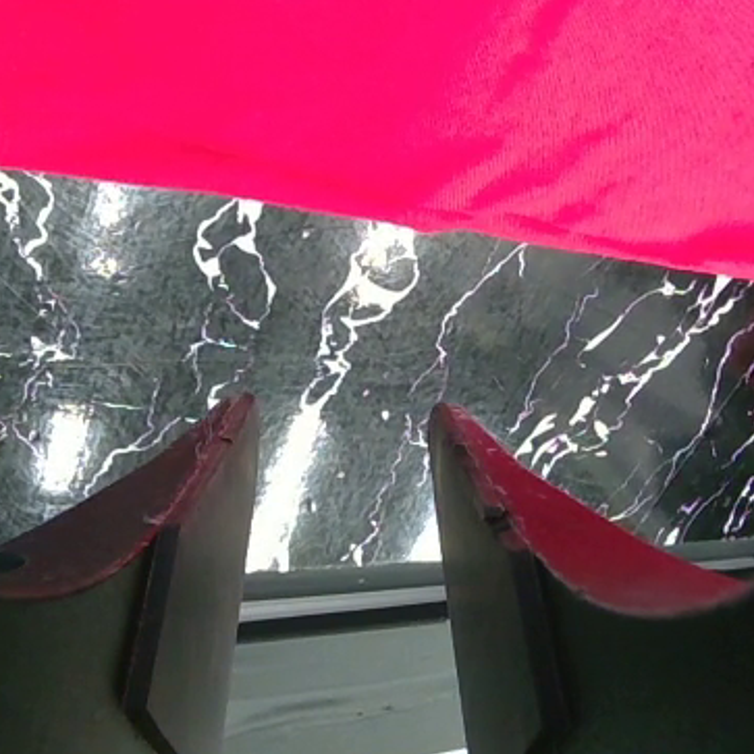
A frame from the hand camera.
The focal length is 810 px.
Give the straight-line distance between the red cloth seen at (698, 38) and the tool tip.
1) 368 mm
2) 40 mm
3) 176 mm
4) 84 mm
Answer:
3
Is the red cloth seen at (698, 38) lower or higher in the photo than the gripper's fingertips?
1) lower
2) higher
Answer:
2
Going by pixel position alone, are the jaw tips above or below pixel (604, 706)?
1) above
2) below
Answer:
1
